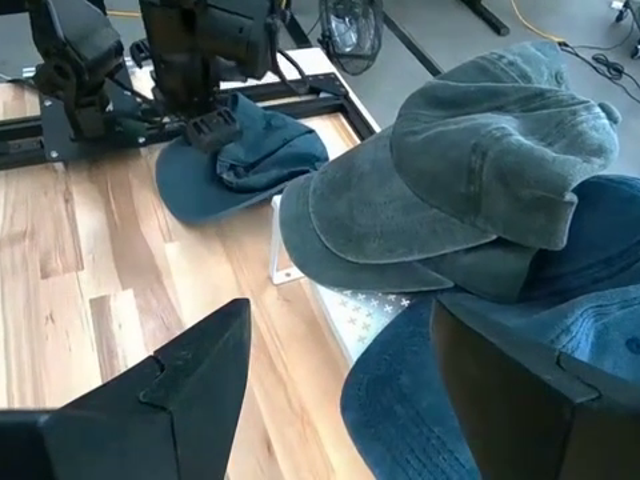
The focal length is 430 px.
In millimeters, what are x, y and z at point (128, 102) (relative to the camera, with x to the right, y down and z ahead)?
(-267, -193, 590)

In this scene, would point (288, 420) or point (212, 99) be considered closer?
point (288, 420)

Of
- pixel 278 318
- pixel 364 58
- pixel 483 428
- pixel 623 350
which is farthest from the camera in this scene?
pixel 364 58

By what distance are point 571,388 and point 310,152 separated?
1.775 feet

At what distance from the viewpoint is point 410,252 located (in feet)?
0.98

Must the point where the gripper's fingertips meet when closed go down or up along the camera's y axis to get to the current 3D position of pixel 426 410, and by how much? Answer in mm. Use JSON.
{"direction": "down", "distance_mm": 76}

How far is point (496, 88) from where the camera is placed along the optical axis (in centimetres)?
28.3

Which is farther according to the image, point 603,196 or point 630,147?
point 630,147

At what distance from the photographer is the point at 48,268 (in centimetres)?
45.9

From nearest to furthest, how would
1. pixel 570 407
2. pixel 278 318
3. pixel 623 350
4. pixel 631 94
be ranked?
pixel 570 407 < pixel 623 350 < pixel 278 318 < pixel 631 94

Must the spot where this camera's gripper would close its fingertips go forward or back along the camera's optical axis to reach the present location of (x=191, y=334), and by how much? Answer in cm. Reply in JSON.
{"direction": "back", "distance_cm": 2.8}

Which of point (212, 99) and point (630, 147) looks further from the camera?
point (630, 147)

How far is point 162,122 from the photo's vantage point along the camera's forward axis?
1.955ft

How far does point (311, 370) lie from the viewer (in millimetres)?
438

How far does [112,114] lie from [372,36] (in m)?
1.84

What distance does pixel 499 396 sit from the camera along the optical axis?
0.249 feet

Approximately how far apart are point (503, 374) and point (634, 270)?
20.6 cm

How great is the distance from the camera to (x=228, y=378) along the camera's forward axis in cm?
8.2

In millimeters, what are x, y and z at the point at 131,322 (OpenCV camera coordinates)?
(-195, 85, 438)

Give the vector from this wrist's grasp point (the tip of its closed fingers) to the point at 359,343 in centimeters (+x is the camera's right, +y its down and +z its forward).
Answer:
(2.1, 5.7, 20.7)

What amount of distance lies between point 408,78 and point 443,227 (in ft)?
7.27

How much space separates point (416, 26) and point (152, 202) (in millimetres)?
2596

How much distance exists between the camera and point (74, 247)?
1.573 feet

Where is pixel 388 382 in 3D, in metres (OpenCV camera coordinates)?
(0.041, 0.084, 0.257)

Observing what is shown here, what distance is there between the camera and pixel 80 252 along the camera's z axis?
47.7 cm

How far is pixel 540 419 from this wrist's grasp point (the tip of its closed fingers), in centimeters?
5.2

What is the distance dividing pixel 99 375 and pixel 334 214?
10.85 inches
